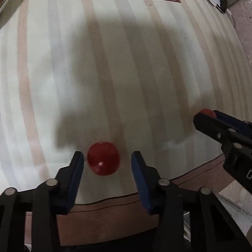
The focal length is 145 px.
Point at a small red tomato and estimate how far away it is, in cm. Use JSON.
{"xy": [103, 158], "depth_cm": 12.2}
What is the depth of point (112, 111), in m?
0.139
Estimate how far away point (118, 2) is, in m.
0.138
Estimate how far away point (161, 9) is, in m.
0.143
